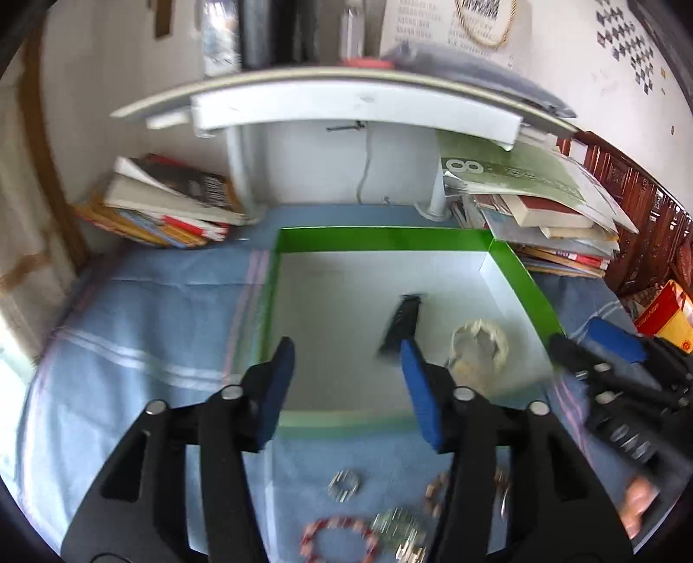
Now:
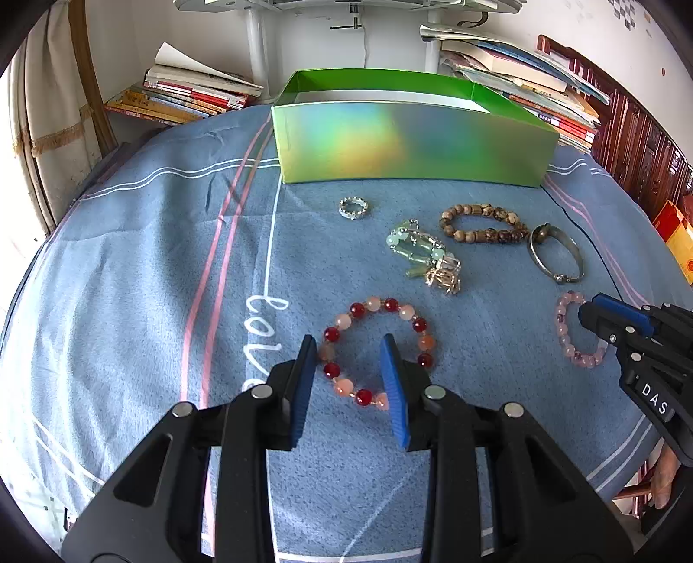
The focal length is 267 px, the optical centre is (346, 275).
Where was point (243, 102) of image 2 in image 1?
[221, 234]
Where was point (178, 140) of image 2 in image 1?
[152, 281]
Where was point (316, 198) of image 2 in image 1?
[307, 466]
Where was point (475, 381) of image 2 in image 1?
out of view
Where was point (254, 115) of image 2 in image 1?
[233, 265]
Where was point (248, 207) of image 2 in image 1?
hidden
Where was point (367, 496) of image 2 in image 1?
out of view
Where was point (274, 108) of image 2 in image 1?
hidden
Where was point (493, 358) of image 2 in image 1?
out of view
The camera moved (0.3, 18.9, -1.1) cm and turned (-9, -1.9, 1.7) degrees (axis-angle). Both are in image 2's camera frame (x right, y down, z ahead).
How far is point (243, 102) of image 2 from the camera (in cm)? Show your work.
Match in image 1: (221, 234)
Lens distortion: too large to triangulate
Estimated depth ≈ 37.2 cm
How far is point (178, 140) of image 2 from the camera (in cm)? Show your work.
Match in image 1: (152, 281)
Lens distortion: too large to triangulate
Estimated depth ≈ 32.9 cm
